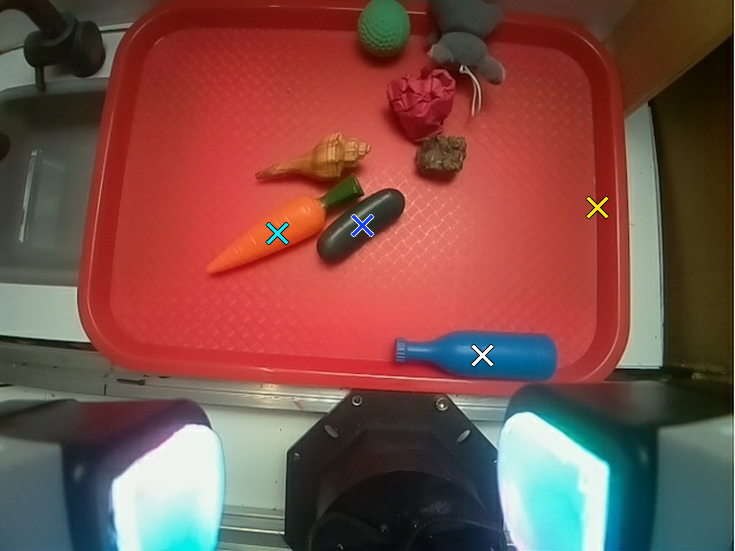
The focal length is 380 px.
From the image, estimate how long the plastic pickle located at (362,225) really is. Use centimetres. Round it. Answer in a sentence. It comes to about 7 cm.
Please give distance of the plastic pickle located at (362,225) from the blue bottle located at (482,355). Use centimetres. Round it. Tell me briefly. Looks like 12 cm.
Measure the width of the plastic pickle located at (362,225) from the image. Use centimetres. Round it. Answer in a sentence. I'd estimate 3 cm.
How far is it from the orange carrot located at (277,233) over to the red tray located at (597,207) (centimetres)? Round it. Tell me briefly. Roughly 25 cm.
